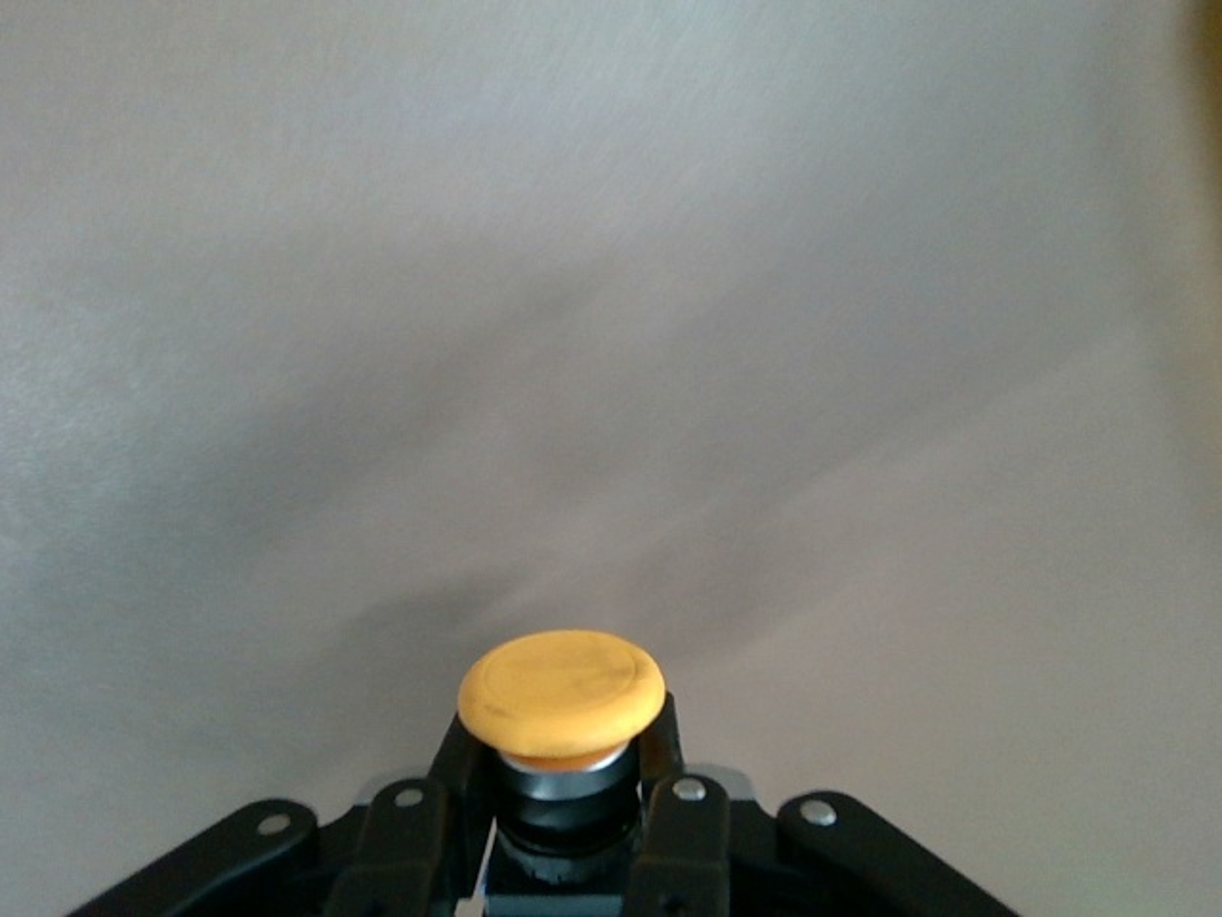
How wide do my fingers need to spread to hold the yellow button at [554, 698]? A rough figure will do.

roughly 0.04 meters

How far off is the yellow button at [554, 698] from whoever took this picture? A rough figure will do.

The camera is 0.14 meters from the yellow button at [554, 698].

